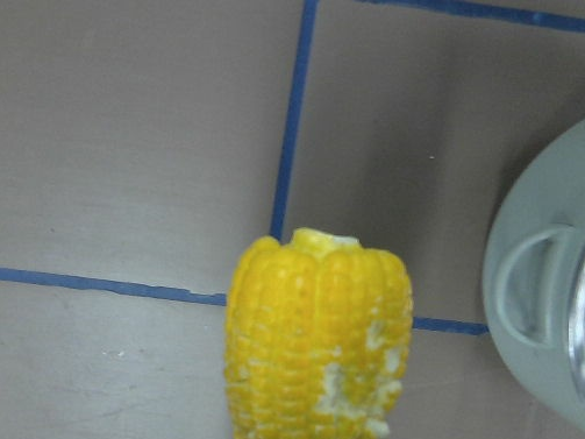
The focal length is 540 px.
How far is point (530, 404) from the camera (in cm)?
45.5
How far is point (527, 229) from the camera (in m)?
0.348
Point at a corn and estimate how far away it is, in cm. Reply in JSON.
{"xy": [320, 305], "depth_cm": 12.8}
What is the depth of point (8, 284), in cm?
42.9
